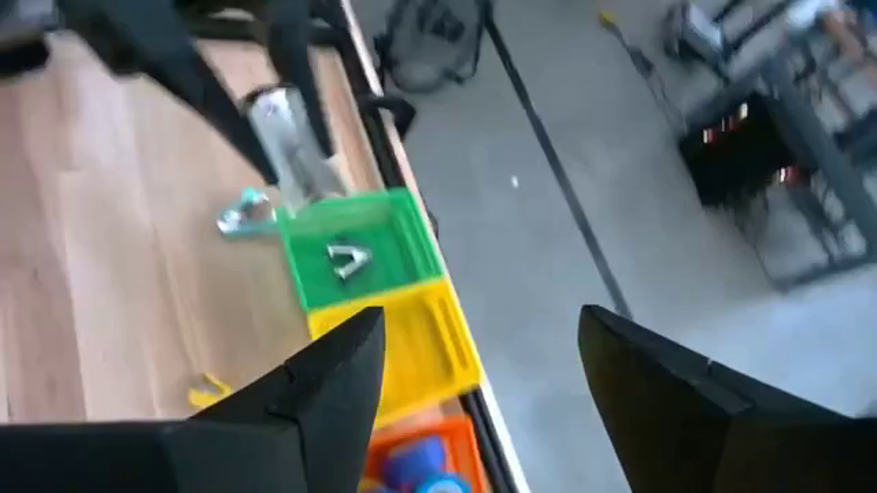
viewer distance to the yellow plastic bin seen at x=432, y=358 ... 493 millimeters
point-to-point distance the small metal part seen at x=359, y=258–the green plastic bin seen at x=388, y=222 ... 68 millimeters
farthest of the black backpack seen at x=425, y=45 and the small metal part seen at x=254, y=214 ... the black backpack
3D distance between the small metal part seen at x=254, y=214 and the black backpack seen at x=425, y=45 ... 1466 millimeters
